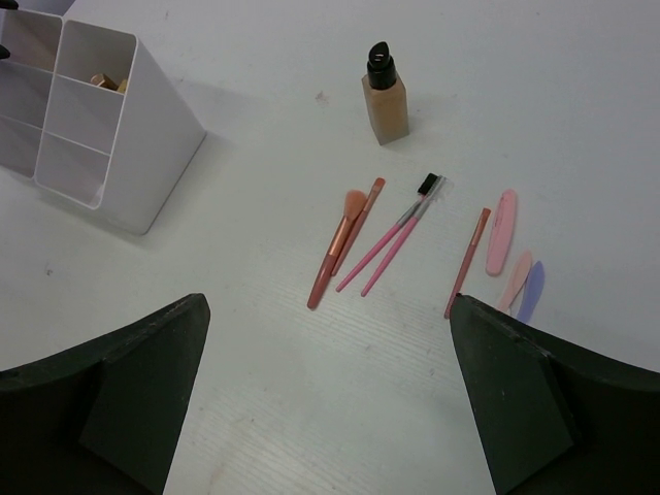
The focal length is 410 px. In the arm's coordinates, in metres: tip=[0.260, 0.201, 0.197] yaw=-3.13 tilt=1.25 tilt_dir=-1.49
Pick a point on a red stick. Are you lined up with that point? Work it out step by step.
Red stick: at (468, 262)
Where the gripper would land if lowered vertically: (383, 362)
Error right in the image ~ 0.076 m
Error up in the image ~ 0.078 m
Image right, in the arm's axes = (cos(yaw), sin(yaw)) = (cos(-3.13), sin(-3.13)) = (-1.000, -0.012)
Image up, in the arm's axes = (-sin(yaw), cos(yaw)) = (0.012, -1.000)
Move = error right * image right + error up * image up = 0.076 * (-1.000, -0.012) + 0.078 * (0.012, -1.000) = (-0.075, -0.079) m
Goal = tip + move = (0.260, 0.201) + (-0.075, -0.079) = (0.185, 0.122) m
Length of the move = sqrt((-0.075)**2 + (-0.079)**2) = 0.109 m
Lined up (within 0.02 m)? 0.109 >= 0.02, so no
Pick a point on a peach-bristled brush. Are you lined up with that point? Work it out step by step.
Peach-bristled brush: at (339, 239)
Where the gripper would land if lowered vertically: (383, 362)
Error right in the image ~ -0.033 m
Error up in the image ~ 0.106 m
Image right, in the arm's axes = (cos(yaw), sin(yaw)) = (cos(-3.13), sin(-3.13)) = (-1.000, -0.012)
Image up, in the arm's axes = (-sin(yaw), cos(yaw)) = (0.012, -1.000)
Move = error right * image right + error up * image up = -0.033 * (-1.000, -0.012) + 0.106 * (0.012, -1.000) = (0.034, -0.106) m
Goal = tip + move = (0.260, 0.201) + (0.034, -0.106) = (0.294, 0.095) m
Length of the move = sqrt(0.034**2 + (-0.106)**2) = 0.111 m
Lined up (within 0.02 m)? 0.111 >= 0.02, so no
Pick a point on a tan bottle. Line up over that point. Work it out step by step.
Tan bottle: at (384, 100)
Where the gripper would land if lowered vertically: (383, 362)
Error right in the image ~ 0.018 m
Error up in the image ~ 0.210 m
Image right, in the arm's axes = (cos(yaw), sin(yaw)) = (cos(-3.13), sin(-3.13)) = (-1.000, -0.012)
Image up, in the arm's axes = (-sin(yaw), cos(yaw)) = (0.012, -1.000)
Move = error right * image right + error up * image up = 0.018 * (-1.000, -0.012) + 0.210 * (0.012, -1.000) = (-0.015, -0.210) m
Goal = tip + move = (0.260, 0.201) + (-0.015, -0.210) = (0.245, -0.009) m
Length of the move = sqrt((-0.015)**2 + (-0.210)**2) = 0.211 m
Lined up already (within 0.02 m)? 0.211 >= 0.02, so no
